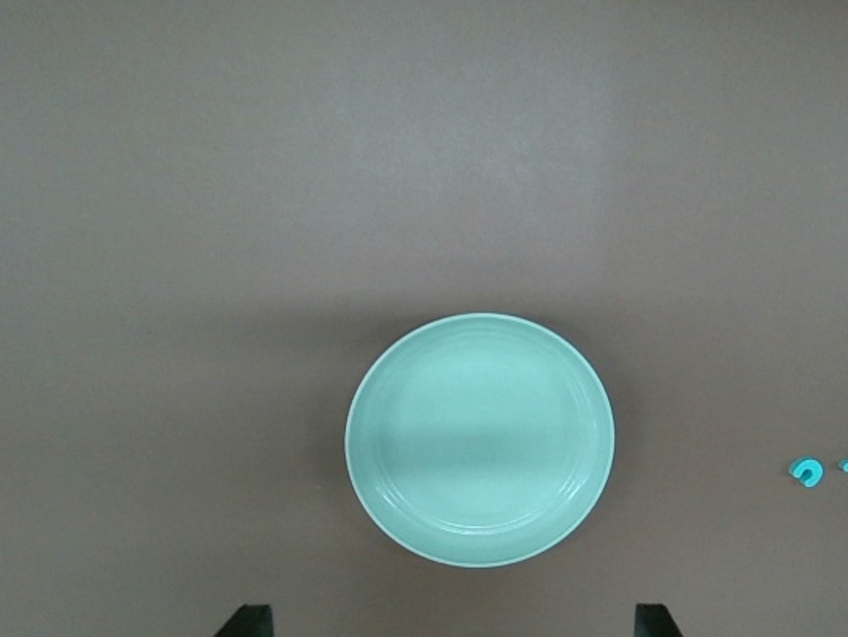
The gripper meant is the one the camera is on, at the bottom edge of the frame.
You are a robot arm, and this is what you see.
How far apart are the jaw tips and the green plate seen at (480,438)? About 310 mm straight-line.
